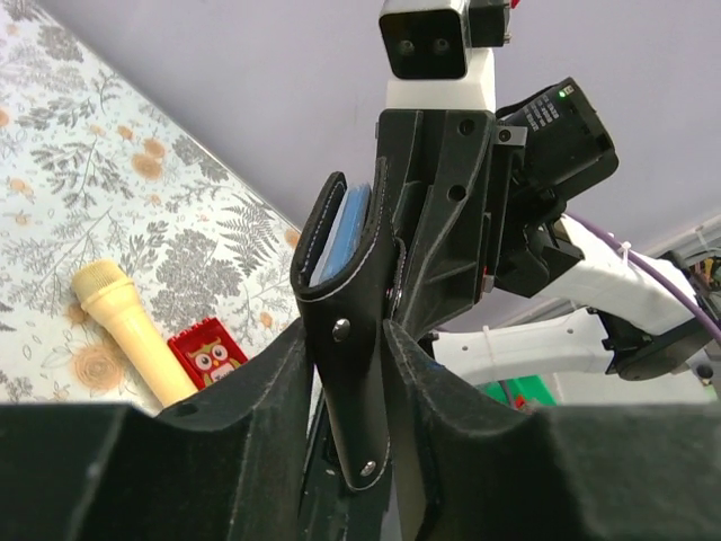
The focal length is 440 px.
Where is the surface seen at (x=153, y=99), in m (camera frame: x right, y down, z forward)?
(-0.299, -0.263, 0.659)

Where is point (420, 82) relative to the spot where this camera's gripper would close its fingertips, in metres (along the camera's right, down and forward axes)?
(0.038, -0.120, 0.085)

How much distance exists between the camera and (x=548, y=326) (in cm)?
51.2

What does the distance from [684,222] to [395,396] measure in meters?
0.769

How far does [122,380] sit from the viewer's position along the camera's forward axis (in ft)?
1.335

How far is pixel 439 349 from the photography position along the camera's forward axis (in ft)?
1.713

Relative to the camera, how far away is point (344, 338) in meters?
0.131

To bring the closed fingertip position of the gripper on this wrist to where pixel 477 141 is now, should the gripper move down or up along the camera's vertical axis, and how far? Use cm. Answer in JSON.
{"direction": "up", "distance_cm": 8.0}

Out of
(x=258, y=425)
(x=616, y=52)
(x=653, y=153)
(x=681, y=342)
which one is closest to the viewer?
(x=258, y=425)

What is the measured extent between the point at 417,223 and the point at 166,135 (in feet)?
1.721

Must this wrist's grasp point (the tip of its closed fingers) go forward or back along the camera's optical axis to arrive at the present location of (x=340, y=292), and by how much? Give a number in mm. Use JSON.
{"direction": "back", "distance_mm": 28}

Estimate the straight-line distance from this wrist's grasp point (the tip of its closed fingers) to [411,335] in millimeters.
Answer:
48

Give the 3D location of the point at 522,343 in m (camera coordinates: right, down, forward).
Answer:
(0.197, 0.080, 0.509)

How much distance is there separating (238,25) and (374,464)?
612 mm

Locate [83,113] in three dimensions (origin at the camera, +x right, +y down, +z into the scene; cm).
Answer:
(-33.1, -19.8, 53.8)

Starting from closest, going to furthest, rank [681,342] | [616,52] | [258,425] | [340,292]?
[258,425] < [340,292] < [681,342] < [616,52]

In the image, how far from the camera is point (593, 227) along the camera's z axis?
0.407m

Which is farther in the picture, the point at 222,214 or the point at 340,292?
the point at 222,214

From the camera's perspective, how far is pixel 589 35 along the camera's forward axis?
20.81 inches

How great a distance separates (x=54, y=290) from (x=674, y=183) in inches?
31.32

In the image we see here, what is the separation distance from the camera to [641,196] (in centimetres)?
65.6

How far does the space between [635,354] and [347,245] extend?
1.507 ft

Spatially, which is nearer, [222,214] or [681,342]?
[681,342]

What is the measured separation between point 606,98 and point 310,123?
15.98 inches

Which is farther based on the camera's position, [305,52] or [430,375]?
[305,52]

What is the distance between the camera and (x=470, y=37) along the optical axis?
0.705ft

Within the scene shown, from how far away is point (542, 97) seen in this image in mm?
273
